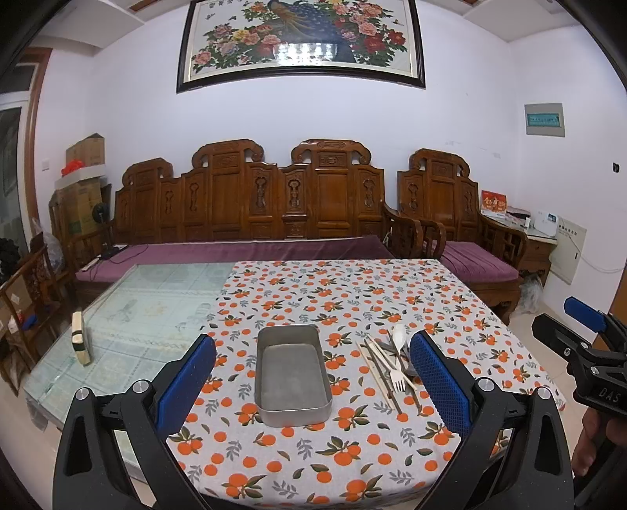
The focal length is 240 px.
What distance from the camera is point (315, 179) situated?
1477 millimetres

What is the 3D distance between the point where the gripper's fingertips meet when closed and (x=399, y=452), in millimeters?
317

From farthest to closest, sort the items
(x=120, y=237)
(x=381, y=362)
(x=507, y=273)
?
(x=120, y=237) > (x=507, y=273) > (x=381, y=362)

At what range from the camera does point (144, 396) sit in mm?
59

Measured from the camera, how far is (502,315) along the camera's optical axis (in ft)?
3.751

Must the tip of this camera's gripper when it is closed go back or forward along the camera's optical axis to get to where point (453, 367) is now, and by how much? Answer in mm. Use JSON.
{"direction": "back", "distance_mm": 52}

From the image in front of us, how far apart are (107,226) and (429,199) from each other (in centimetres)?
244.5

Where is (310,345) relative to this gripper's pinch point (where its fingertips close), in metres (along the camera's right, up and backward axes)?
(-0.005, -0.136, -0.377)

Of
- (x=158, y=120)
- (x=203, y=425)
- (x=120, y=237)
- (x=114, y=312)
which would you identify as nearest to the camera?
(x=203, y=425)

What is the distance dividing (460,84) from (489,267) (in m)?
1.442

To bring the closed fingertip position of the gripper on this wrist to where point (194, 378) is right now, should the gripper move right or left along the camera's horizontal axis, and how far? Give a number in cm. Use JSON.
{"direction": "left", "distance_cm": 5.1}

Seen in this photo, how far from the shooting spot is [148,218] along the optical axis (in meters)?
1.483

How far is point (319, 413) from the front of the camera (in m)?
0.319

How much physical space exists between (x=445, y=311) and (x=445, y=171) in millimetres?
1299

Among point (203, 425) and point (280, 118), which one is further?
point (280, 118)

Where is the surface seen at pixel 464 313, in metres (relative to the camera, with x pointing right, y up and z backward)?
(0.443, -0.136, -0.594)

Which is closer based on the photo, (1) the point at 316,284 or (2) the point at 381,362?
(2) the point at 381,362

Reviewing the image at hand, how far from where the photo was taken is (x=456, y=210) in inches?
59.30

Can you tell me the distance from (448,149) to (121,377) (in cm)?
209.5

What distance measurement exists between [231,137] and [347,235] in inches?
40.77

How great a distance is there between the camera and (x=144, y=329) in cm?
53.0

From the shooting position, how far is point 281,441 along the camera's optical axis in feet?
0.988

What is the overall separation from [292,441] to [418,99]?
76.02 inches

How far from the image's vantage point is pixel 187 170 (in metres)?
1.464

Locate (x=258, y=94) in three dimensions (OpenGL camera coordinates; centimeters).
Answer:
(-36.4, 115.4, -128.7)

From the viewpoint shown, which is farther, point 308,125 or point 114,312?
point 308,125

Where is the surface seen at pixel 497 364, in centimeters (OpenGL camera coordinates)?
(42.8, -22.6, -40.2)
